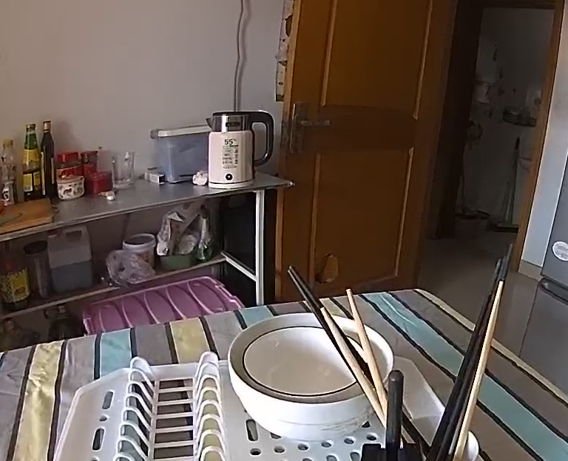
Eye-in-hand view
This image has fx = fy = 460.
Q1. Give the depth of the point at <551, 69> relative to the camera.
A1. About 2.496 m

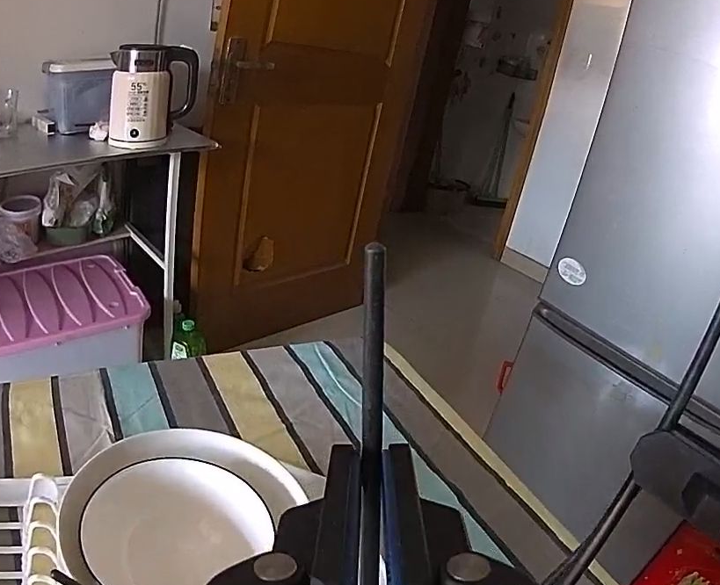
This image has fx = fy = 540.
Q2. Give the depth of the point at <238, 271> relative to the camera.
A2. About 1.663 m

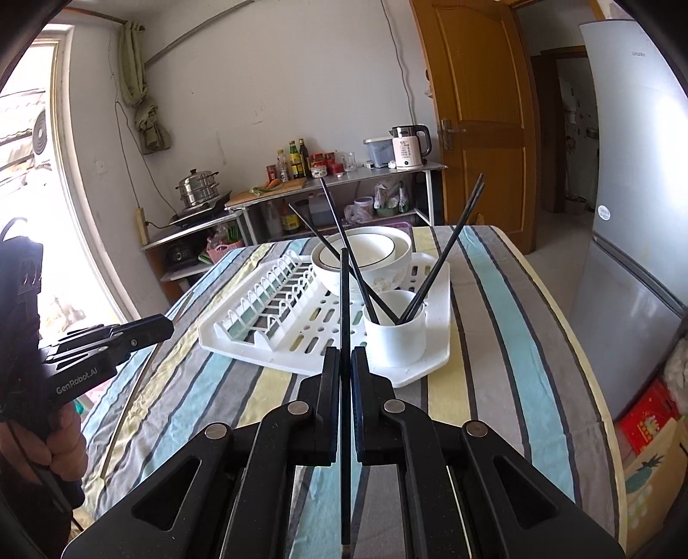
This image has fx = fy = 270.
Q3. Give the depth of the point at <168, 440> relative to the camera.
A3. About 0.239 m

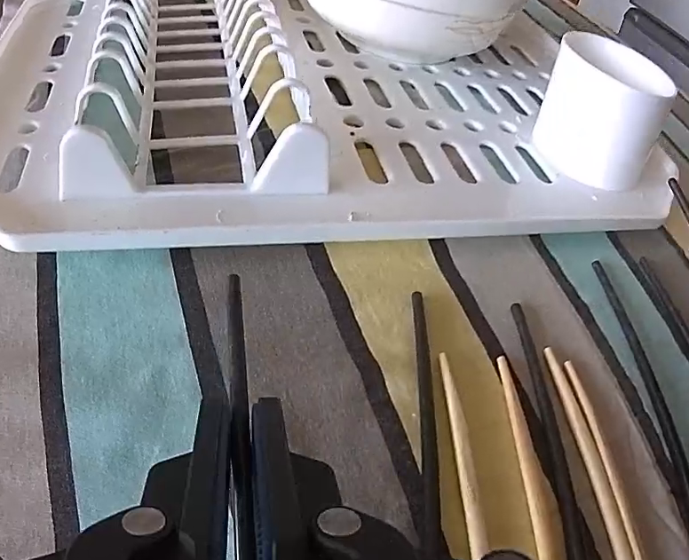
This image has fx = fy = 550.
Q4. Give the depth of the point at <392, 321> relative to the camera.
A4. About 0.200 m

